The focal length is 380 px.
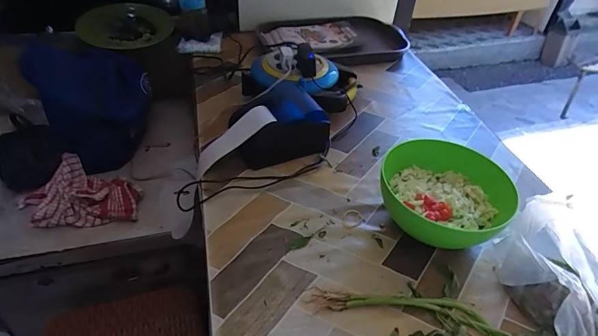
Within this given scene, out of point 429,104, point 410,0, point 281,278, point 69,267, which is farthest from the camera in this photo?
point 410,0

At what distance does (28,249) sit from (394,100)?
809 mm

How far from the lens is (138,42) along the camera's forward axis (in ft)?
3.39

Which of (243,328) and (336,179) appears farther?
(336,179)

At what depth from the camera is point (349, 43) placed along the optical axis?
1060 mm

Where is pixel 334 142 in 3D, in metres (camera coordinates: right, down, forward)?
(0.068, -0.049, 0.740)

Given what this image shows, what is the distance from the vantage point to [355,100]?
0.81m

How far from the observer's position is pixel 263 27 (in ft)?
3.81

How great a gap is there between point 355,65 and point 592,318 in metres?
0.75

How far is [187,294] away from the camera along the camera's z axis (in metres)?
0.79

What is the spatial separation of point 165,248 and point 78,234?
172 millimetres

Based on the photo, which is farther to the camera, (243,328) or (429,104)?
(429,104)

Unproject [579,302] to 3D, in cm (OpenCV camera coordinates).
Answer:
(29.2, 14.0, 39.9)

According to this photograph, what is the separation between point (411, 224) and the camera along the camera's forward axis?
20.75 inches

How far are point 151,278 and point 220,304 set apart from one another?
1.468ft

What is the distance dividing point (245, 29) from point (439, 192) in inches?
33.13

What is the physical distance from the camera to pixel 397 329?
18.16 inches

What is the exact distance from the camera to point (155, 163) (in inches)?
37.10

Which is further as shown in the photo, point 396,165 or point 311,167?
point 311,167

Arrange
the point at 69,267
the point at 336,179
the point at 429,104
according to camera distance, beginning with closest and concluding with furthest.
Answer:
1. the point at 336,179
2. the point at 69,267
3. the point at 429,104

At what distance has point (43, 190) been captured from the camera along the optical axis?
0.81m

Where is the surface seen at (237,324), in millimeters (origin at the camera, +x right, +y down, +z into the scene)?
(-73, 185, 456)

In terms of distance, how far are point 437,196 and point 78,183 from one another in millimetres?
733
